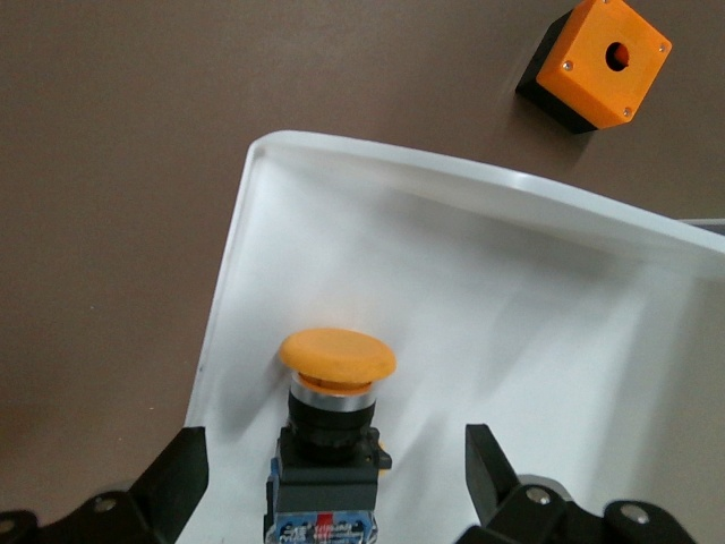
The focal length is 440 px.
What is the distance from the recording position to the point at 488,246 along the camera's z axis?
0.169m

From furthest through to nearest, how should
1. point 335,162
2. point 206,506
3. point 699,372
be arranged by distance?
point 699,372 > point 206,506 > point 335,162

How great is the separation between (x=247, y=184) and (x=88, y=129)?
26.1 centimetres

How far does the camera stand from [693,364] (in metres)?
0.186

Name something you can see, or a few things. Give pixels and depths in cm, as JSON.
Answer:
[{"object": "button", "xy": [339, 356], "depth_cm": 14.1}]

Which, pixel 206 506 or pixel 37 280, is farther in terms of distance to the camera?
pixel 37 280

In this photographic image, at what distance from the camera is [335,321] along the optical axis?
0.158 meters

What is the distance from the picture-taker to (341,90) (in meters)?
0.358

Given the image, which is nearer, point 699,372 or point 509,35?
point 699,372

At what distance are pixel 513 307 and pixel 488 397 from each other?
0.128 ft

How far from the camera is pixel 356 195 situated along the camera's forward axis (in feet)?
0.491

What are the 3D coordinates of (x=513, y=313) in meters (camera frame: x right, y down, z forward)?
(0.061, 0.016, 0.179)

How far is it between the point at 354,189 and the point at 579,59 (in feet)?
0.928

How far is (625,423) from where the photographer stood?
0.645 feet

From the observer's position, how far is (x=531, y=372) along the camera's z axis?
18.6 cm

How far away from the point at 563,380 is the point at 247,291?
0.457 feet

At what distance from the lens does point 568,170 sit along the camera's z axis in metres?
0.408

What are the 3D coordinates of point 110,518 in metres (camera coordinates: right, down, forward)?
(-0.058, 0.056, 0.098)
